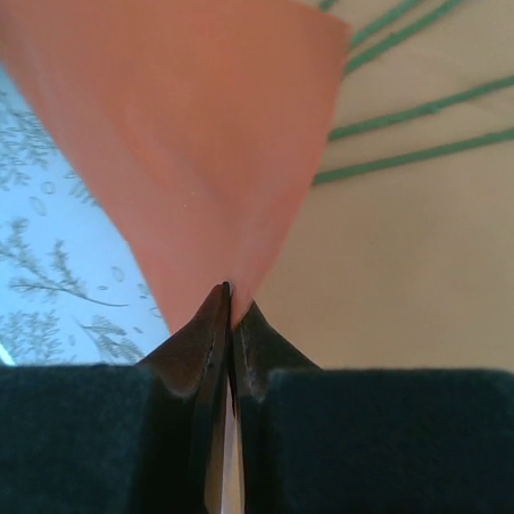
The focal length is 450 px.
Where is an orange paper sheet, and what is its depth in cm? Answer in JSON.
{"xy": [185, 96], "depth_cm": 24.7}
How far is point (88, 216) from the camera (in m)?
0.242
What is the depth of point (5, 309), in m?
0.242
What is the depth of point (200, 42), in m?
0.244
